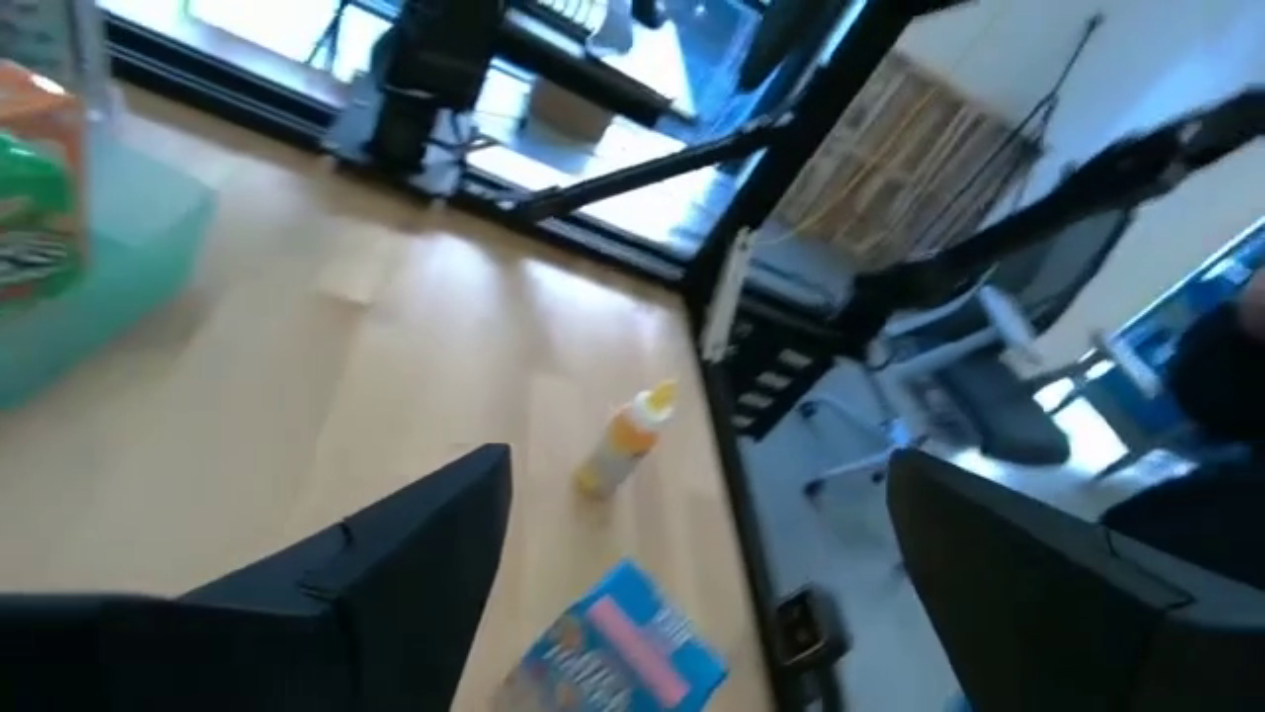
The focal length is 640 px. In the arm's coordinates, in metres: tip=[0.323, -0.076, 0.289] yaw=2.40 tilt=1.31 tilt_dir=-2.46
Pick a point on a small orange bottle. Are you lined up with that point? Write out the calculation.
Small orange bottle: at (639, 422)
Spot straight below the gripper: below the image
Offset right in the image ≈ 0.095 m
Offset up in the image ≈ 0.254 m
Image right, in the arm's axes = (cos(yaw), sin(yaw)) = (cos(2.40), sin(2.40)) = (-0.737, 0.675)
Image up, in the arm's axes = (-sin(yaw), cos(yaw)) = (-0.675, -0.737)
Move = offset right * image right + offset up * image up = 0.095 * (-0.737, 0.675) + 0.254 * (-0.675, -0.737) = (-0.241, -0.123) m
New position = tip + move = (0.323, -0.076) + (-0.241, -0.123) = (0.082, -0.199) m
Length of the move = sqrt((-0.241)^2 + (-0.123)^2) = 0.271 m
Lined up (within 0.02 m)? 0.271 >= 0.02, so no
